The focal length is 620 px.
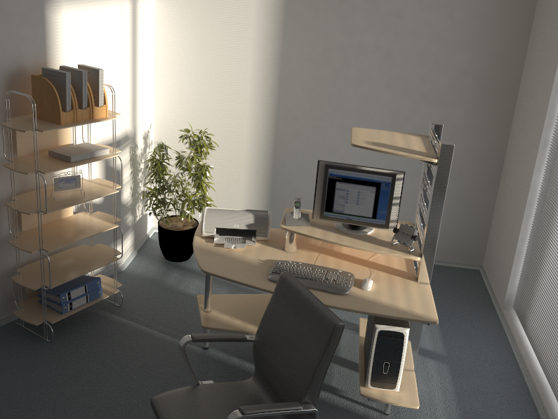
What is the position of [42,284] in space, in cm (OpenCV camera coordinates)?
(-145, 46, 392)

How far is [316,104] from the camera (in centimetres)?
516

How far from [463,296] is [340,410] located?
1.85 m

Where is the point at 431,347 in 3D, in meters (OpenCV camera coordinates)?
(1.05, 0.95, 4.28)

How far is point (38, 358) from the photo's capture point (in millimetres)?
3880

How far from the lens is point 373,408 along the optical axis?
3655 mm

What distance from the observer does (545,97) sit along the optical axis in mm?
4243

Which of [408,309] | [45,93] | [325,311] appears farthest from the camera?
[45,93]

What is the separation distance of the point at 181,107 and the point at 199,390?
9.89 ft

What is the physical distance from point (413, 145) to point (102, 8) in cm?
227

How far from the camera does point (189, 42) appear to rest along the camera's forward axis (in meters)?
5.11

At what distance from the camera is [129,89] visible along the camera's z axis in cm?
469

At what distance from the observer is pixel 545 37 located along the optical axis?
4.37 metres

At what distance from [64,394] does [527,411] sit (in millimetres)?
2703

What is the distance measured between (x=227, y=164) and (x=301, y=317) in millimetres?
2934

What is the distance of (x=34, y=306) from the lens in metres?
4.17

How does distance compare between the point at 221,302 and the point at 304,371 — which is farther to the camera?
the point at 221,302

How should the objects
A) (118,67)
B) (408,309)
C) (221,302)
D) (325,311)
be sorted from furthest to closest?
(118,67) → (221,302) → (408,309) → (325,311)

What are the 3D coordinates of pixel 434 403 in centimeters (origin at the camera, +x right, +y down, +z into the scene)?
(93, 116, 373)

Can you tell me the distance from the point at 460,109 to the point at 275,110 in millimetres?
1535

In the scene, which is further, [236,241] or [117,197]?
[117,197]

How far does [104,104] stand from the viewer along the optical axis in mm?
3939

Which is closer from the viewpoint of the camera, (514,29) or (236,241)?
(236,241)
